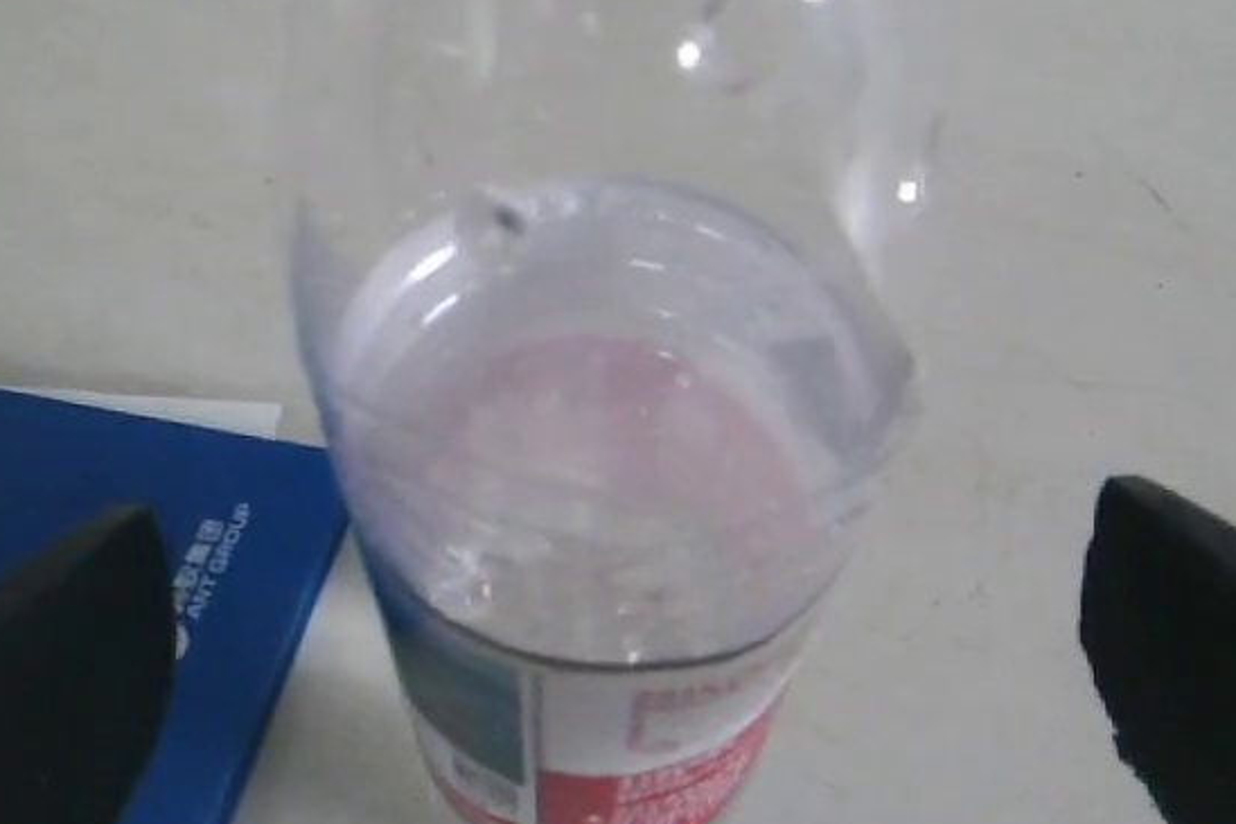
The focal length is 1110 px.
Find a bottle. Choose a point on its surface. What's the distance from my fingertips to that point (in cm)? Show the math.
Where the fingertips would meet: at (647, 577), depth ≈ 12.0 cm
Bottle: at (607, 114), depth ≈ 34.8 cm
Forward = object depth − fingertip depth = 34.8 − 12.0 = 22.8 cm
Right of the fingertips ≈ -0.9 cm
Down from the fingertips ≈ -8.1 cm
Straight-line distance = √(forward² + right² + down²) = √(22.8² + (-0.9)² + (-8.1)²) = 24.2 cm
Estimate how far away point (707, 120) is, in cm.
34.8
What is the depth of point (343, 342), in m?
0.28
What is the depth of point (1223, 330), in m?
0.30
